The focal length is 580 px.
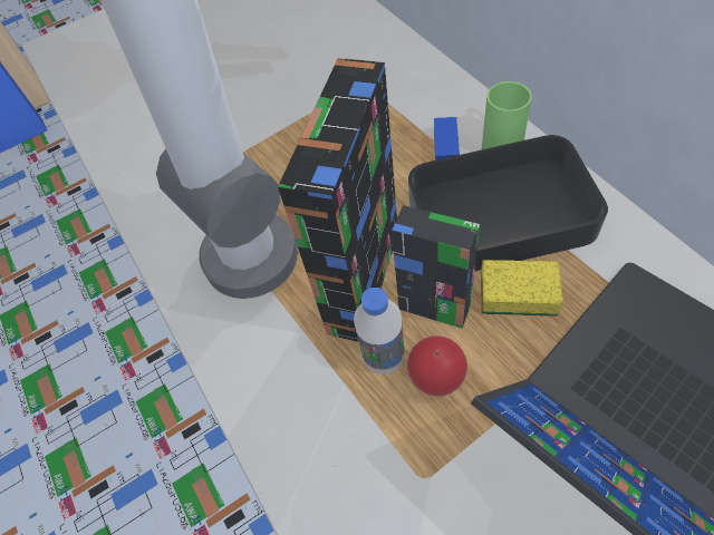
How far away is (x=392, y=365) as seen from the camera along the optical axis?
75.1 cm

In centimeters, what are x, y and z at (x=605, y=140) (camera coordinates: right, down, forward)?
(51.6, -26.3, 121.4)

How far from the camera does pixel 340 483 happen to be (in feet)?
2.295

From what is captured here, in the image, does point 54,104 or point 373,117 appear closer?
point 373,117

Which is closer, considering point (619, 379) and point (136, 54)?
point (136, 54)

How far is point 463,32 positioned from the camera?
1443mm

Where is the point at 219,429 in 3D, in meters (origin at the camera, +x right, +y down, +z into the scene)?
(-0.392, 0.462, 1.663)

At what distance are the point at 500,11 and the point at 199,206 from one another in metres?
0.916

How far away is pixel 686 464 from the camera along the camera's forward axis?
25.88 inches

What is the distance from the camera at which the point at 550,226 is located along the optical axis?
864 millimetres

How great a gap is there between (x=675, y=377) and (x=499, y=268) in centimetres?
25.0

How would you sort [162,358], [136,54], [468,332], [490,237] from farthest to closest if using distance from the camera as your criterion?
[162,358]
[490,237]
[468,332]
[136,54]

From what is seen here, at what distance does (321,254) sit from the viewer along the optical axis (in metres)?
0.631

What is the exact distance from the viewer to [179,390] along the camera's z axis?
5.717 feet

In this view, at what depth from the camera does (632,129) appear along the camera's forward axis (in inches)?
44.66

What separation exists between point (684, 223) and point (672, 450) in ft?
2.059

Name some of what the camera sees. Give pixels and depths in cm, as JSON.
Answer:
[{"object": "mug", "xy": [505, 120], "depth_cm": 86.7}, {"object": "box", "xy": [434, 264], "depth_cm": 68.7}, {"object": "block", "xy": [445, 137], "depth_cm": 93.7}]

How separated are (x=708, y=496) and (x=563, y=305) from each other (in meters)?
0.273
